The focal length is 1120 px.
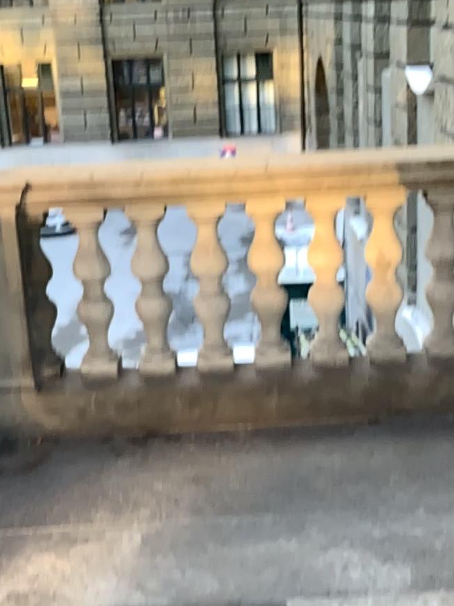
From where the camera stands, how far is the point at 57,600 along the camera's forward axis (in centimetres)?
310

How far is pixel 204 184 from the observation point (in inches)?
165

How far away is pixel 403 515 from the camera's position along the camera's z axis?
3506 millimetres

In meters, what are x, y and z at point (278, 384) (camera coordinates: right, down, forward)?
(0.20, 0.31, 4.29)

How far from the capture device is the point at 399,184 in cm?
413

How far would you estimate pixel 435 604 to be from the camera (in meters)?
2.95

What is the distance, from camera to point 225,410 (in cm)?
428

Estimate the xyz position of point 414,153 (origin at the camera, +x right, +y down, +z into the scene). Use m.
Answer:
(0.69, -0.55, 4.13)

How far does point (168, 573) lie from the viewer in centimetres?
322

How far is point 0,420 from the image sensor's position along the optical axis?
170 inches

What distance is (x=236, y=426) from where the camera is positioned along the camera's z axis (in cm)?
428
